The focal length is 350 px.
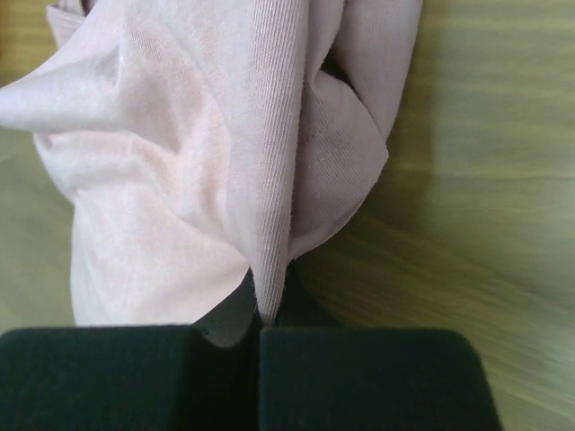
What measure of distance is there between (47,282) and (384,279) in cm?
32.3

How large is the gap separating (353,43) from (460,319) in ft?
0.366

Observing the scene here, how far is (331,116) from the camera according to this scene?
4.23 inches

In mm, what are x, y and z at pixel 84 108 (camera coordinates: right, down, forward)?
(-100, -53, 171)

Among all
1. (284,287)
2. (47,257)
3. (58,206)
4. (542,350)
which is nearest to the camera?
(284,287)

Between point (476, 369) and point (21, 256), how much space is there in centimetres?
42.8

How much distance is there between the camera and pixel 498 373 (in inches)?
5.31

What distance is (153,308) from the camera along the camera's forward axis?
183 millimetres

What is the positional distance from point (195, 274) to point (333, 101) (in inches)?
4.14

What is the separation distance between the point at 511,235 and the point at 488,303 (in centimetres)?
2.7

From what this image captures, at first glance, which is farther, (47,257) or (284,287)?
(47,257)

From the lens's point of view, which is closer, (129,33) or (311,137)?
(311,137)

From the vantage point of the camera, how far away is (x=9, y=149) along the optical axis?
323 millimetres

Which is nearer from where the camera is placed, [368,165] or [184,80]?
[368,165]

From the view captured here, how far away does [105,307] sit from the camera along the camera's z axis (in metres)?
0.204

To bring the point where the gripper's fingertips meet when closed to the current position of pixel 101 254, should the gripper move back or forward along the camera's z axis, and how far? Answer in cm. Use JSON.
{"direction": "forward", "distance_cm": 5.5}

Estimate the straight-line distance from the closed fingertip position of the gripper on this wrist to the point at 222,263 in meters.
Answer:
0.027

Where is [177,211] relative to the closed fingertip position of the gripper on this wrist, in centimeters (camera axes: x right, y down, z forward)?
(-4.6, -2.2, 1.4)

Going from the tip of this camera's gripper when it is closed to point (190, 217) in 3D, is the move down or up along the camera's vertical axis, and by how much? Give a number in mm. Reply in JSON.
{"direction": "up", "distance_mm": 19}

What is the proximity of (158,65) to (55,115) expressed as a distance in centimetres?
8.3

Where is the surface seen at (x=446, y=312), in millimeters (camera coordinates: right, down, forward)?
(63, 38, 141)

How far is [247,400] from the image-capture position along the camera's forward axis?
0.196 feet

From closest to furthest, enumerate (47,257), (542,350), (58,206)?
1. (542,350)
2. (58,206)
3. (47,257)

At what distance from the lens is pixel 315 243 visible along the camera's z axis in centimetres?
13.4

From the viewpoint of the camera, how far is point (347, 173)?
116mm

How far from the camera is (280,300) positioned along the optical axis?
3.77 inches

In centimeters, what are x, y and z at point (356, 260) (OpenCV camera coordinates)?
(3.0, 2.0, 15.9)
